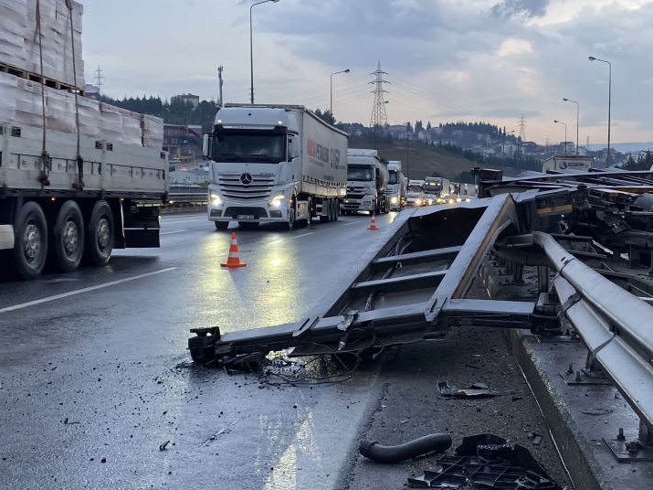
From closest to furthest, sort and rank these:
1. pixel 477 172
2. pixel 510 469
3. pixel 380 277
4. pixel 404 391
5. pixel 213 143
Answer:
pixel 510 469, pixel 404 391, pixel 380 277, pixel 477 172, pixel 213 143

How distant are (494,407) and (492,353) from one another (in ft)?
6.39

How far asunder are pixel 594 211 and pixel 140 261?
8835 millimetres

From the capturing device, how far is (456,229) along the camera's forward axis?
9994 millimetres

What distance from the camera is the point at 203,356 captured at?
283 inches

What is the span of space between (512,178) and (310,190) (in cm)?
1993

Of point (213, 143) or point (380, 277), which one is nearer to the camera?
point (380, 277)

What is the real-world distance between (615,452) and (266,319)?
613 cm

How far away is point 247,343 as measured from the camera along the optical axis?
7.11 meters

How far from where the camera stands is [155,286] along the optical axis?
12.9m

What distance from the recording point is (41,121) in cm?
1402

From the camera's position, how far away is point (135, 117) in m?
18.3

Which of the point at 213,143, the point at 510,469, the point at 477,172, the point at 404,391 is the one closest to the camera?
the point at 510,469

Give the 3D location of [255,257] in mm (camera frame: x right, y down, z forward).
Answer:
(-1371, 237, 18238)

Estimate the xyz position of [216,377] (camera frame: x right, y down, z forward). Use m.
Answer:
(-0.79, 0.96, 6.85)

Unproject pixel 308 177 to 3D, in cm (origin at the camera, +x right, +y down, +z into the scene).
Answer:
(-62, -236, 3261)

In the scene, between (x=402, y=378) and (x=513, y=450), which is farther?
(x=402, y=378)

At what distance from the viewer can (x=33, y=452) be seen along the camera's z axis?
495 cm

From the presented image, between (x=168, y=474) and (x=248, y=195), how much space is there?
24.2 metres

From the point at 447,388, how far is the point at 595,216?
6.27 metres

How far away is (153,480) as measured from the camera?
447cm

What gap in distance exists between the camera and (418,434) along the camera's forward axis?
16.7ft

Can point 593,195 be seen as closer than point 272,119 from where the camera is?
Yes
